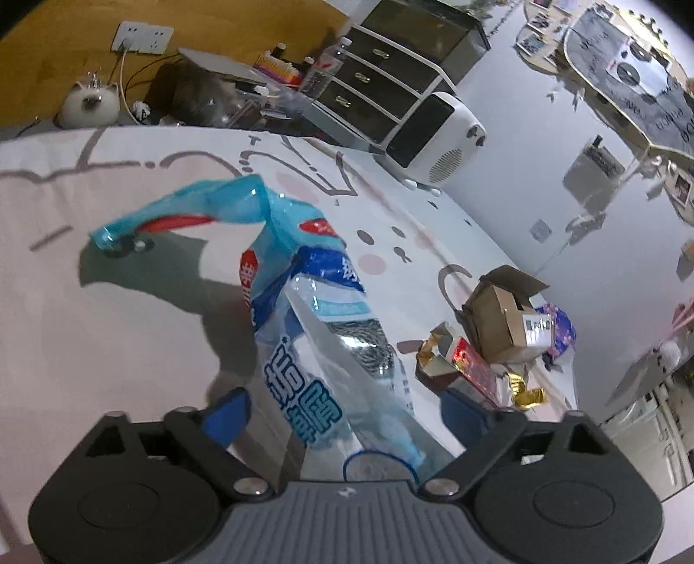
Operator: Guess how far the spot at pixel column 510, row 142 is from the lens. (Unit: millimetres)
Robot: Roughly 762 mm from the viewpoint.
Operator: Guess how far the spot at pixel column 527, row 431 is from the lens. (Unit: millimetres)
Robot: Roughly 82 mm from the viewpoint.
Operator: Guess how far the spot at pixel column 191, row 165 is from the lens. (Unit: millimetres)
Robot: Roughly 274 mm from the viewpoint.
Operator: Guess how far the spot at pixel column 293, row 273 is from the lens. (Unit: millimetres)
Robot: Roughly 140 mm from the viewpoint.
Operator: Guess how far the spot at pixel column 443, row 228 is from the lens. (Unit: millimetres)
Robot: Roughly 613 mm from the viewpoint.
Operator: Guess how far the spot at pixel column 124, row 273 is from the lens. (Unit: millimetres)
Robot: Roughly 166 mm from the viewpoint.
